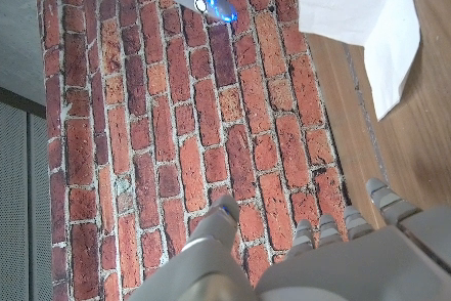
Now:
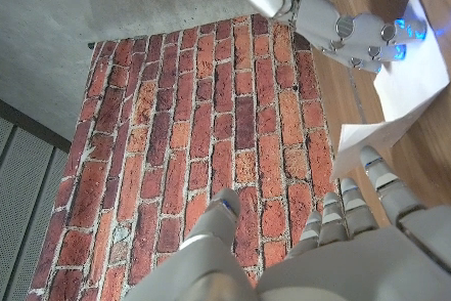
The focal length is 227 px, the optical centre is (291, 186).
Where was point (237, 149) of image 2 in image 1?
[219, 87]
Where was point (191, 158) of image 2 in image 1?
[174, 102]
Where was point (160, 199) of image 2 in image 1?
[152, 148]
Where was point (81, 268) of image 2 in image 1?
[93, 221]
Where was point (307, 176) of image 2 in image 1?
[293, 107]
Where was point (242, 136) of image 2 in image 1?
[222, 72]
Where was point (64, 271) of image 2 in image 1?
[79, 225]
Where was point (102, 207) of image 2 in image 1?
[97, 163]
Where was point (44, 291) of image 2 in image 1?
[66, 243]
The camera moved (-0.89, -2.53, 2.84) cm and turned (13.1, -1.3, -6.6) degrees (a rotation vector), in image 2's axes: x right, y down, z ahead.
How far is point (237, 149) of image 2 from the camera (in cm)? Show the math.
In image 1: (219, 87)
Lens distortion: small, but non-square pixels can throw off triangulation
Depth ~ 65.1 cm
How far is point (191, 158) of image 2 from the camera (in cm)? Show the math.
In image 1: (174, 102)
Lens distortion: small, but non-square pixels can throw off triangulation
Depth ~ 65.9 cm
